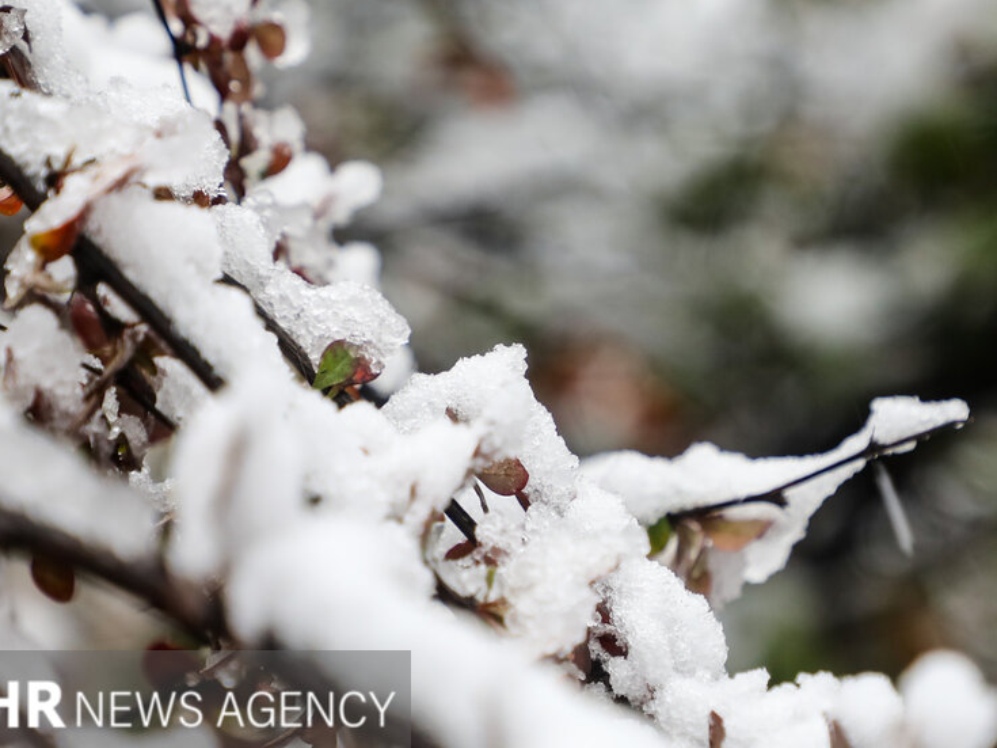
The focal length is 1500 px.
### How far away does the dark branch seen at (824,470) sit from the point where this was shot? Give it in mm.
Approximately 324 mm.

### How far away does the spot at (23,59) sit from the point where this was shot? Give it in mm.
Approximately 310 mm.

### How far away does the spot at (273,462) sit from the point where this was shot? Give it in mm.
Approximately 225 mm.

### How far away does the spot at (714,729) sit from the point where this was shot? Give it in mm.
Approximately 285 mm.

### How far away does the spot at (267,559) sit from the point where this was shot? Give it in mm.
Approximately 221 mm.

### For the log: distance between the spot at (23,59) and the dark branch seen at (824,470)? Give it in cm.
Approximately 18.8 cm.

